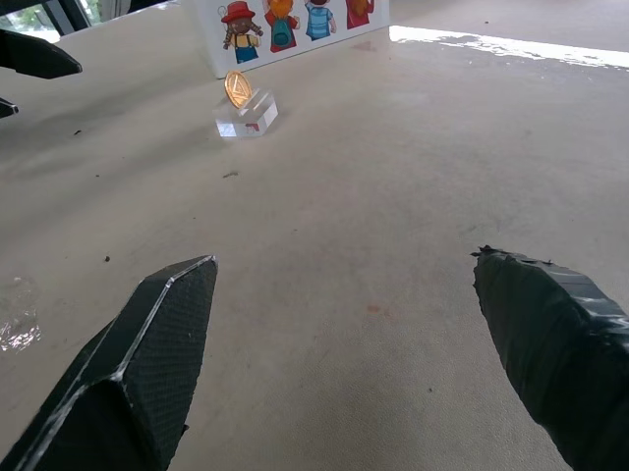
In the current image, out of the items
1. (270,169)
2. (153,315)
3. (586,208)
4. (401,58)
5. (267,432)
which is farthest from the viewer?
(401,58)

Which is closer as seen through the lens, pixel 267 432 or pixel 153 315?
pixel 153 315

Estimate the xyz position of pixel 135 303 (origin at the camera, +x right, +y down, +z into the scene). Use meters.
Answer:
(-0.032, 0.012, 0.070)

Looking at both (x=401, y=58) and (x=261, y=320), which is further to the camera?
(x=401, y=58)

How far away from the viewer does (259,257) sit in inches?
6.51

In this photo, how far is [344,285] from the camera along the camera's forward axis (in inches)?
5.79

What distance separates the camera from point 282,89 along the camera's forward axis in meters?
0.285

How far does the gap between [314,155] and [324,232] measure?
6.2 cm

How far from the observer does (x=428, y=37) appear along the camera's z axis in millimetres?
307

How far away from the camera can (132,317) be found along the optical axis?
6.7 centimetres

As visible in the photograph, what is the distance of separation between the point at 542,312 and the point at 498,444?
0.154 feet

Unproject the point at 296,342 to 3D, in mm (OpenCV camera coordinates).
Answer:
(-4, 37, 133)

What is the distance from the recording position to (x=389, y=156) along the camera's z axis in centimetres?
20.1

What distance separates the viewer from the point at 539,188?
0.164 m

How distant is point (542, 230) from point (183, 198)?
168 millimetres

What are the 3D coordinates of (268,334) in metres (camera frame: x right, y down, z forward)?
(-0.014, 0.035, 0.137)

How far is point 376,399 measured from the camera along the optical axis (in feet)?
0.374

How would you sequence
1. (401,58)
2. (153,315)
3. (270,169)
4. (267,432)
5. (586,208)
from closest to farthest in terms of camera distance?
(153,315), (267,432), (586,208), (270,169), (401,58)

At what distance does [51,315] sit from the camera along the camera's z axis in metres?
0.164

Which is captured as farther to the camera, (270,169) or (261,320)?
(270,169)

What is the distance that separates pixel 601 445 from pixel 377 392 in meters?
0.062

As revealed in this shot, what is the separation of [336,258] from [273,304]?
3.2 cm

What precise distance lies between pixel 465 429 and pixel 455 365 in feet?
0.061
